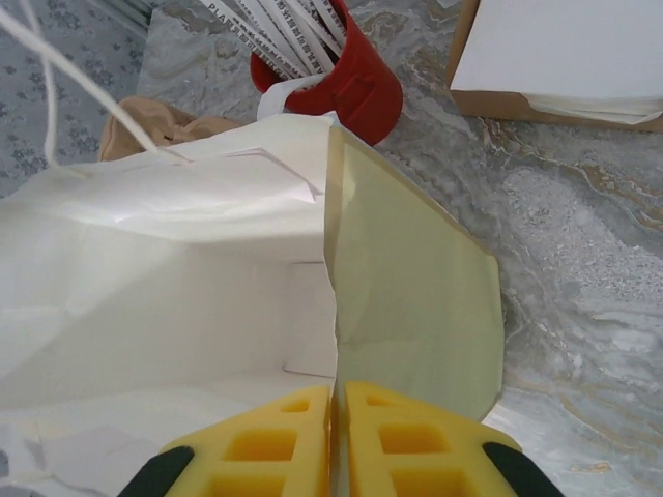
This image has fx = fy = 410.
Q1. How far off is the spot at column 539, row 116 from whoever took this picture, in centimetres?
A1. 31.4 cm.

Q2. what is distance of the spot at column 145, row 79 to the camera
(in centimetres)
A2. 63.6 cm.

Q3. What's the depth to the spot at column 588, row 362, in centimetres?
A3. 28.6 cm.

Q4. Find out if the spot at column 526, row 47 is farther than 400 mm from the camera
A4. No.

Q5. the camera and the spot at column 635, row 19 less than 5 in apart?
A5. No.

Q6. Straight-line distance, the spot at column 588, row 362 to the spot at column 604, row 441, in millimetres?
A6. 52 mm.

